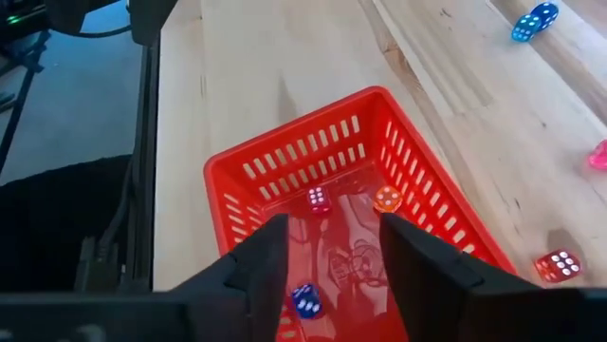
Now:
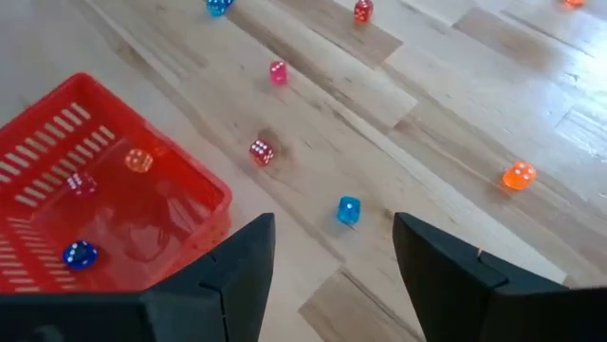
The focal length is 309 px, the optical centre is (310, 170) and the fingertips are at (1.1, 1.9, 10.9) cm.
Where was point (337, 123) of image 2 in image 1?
out of view
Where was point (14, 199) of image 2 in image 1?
[258, 189]
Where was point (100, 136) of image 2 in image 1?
[353, 152]
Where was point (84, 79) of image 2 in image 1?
[381, 95]
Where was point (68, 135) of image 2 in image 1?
[330, 144]
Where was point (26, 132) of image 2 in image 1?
[302, 133]
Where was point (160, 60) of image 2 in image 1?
[432, 78]
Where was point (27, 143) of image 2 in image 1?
[296, 144]
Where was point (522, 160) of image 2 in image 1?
out of view
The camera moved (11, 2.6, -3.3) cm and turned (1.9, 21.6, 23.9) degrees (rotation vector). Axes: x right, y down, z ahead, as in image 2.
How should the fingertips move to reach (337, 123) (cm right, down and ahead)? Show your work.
Match in image 1: out of view, so can't triangulate
Estimated depth ≈ 24.5 cm
Right of the camera = (x - centre x) · depth / focal length = (337 - 310) · 24.5 / 309 = 2.1 cm
Down from the camera = (y - centre y) · depth / focal length = (123 - 170) · 24.5 / 309 = -3.7 cm
From the fingertips = (right, down, depth) - fingertips = (2.1, -3.7, 24.5) - (1.1, 1.9, 10.9) = (1.0, -5.6, 13.6) cm
Between the fingers? no
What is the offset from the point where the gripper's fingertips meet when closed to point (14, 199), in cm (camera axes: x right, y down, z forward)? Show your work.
Match in image 1: (258, 189)
Lens distortion: small
With the camera's turn undone = (258, 189) rotated by (-1.9, -21.6, -23.9) degrees = (144, 251)
Parallax in x = 144 - 14 = 130 px
Pixels from centre = 144 - 310 = -166 px
Depth = (focal length · move right - pixels from centre · move ahead) / parallax = (309 · 11 - (-166) · (-3.3)) / 130 = (3399 - 547.8) / 130 = 2851.2 / 130 = 21.9 cm
Right of the camera ≈ -21.3 cm
Down from the camera ≈ 2.0 cm
From the fingertips = (right, down, depth) - fingertips = (-21.3, 2.0, 21.9) - (1.1, 1.9, 10.9) = (-22.4, 0.1, 11.0) cm
Between the fingers? no
